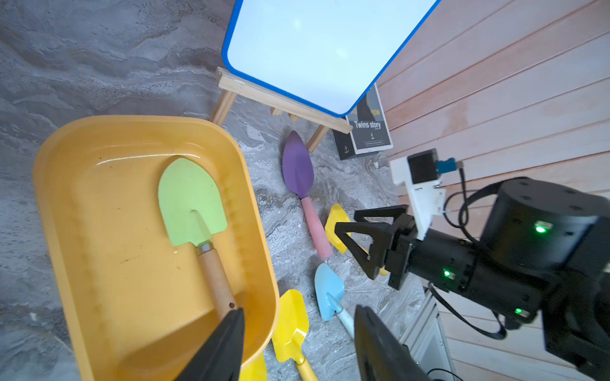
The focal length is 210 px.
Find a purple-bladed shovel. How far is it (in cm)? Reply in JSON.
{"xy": [297, 168], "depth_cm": 38.0}
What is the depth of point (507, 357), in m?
0.553
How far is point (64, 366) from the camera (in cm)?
18.3
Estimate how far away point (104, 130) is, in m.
0.186
